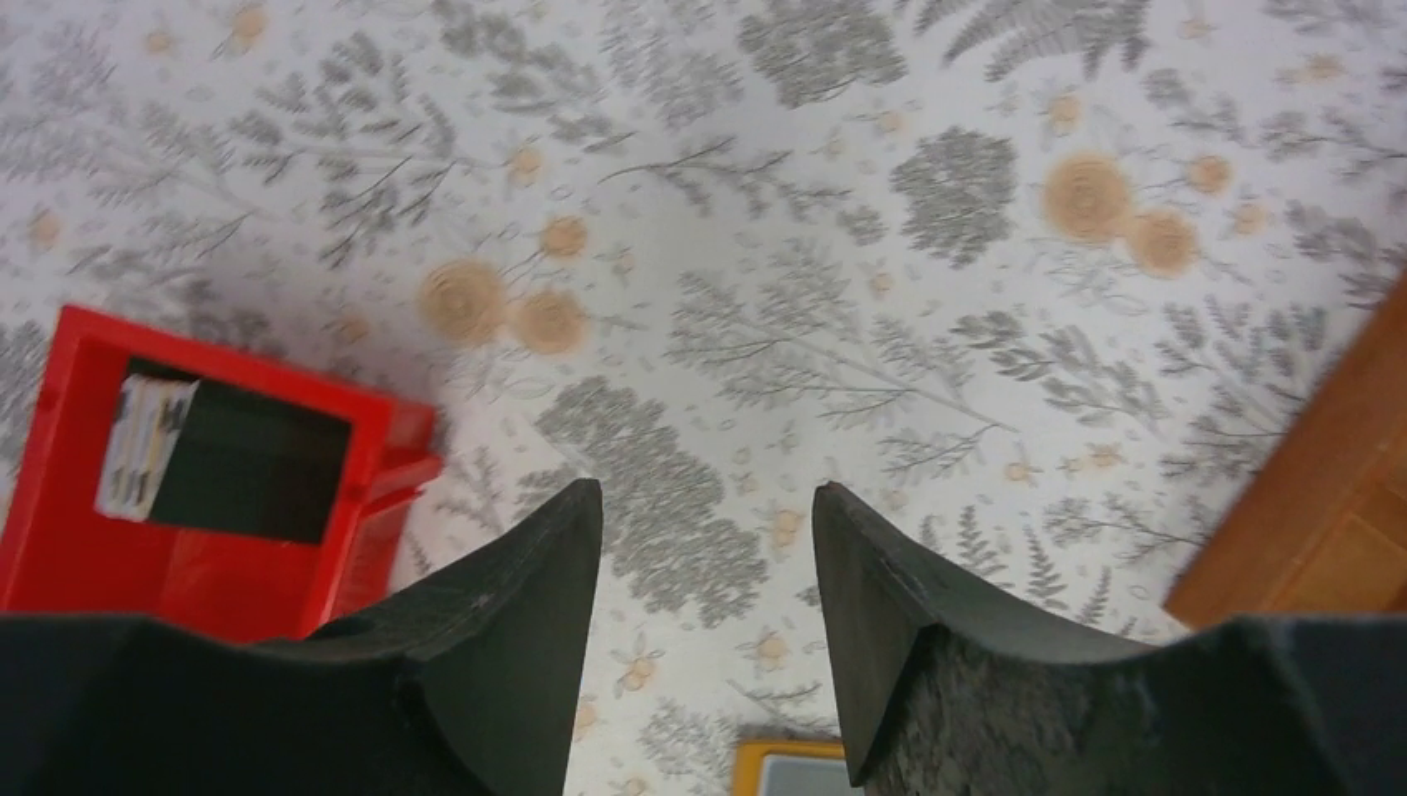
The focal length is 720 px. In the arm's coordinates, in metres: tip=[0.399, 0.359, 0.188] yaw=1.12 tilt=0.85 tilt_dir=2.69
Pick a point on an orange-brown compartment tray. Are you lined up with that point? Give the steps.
Orange-brown compartment tray: at (1326, 480)
Going straight down, the gripper lands at: (709, 436)
Gap right in the image ≈ 0.257 m
Gap up in the image ≈ -0.018 m
Image right, in the arm's axes = (cos(yaw), sin(yaw)) = (cos(1.12), sin(1.12)) = (0.436, 0.900)
Image up, in the arm's axes = (-sin(yaw), cos(yaw)) = (-0.900, 0.436)
Move = gap right × image right + gap up × image up = 0.257 × (0.436, 0.900) + (-0.018) × (-0.900, 0.436) = (0.128, 0.223) m
New position = tip + move = (0.399, 0.359) + (0.128, 0.223) = (0.527, 0.582) m
Distance to move = √(0.128² + 0.223²) = 0.257 m
Lined up (within 0.02 m)? 0.257 ≥ 0.02, so no
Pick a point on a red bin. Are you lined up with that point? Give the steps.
Red bin: at (65, 514)
Going straight down, the gripper lands at: (709, 436)
Gap right in the image ≈ -0.237 m
Gap up in the image ≈ -0.024 m
Image right, in the arm's axes = (cos(yaw), sin(yaw)) = (cos(1.12), sin(1.12)) = (0.436, 0.900)
Image up, in the arm's axes = (-sin(yaw), cos(yaw)) = (-0.900, 0.436)
Move = gap right × image right + gap up × image up = -0.237 × (0.436, 0.900) + (-0.024) × (-0.900, 0.436) = (-0.082, -0.224) m
New position = tip + move = (0.399, 0.359) + (-0.082, -0.224) = (0.317, 0.135) m
Distance to move = √((-0.082)² + (-0.224)²) = 0.239 m
Lined up (within 0.02 m)? 0.239 ≥ 0.02, so no
